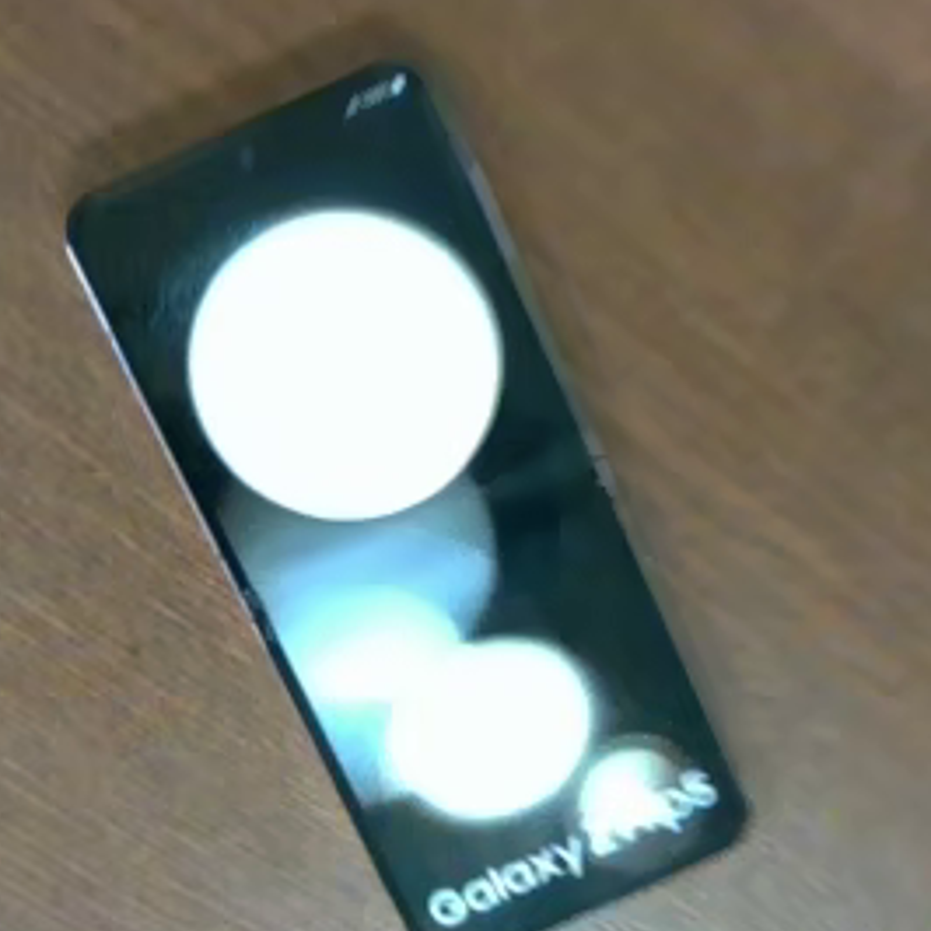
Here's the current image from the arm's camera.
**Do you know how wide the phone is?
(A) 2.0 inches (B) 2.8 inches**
B

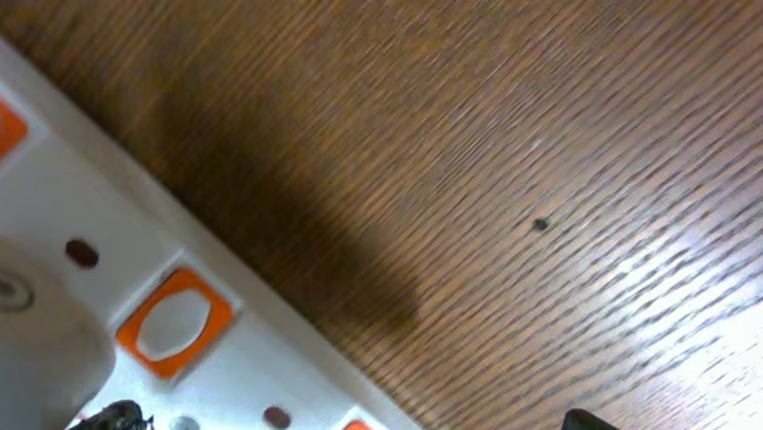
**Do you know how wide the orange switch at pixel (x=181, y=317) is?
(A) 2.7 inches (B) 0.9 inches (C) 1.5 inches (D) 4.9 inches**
B

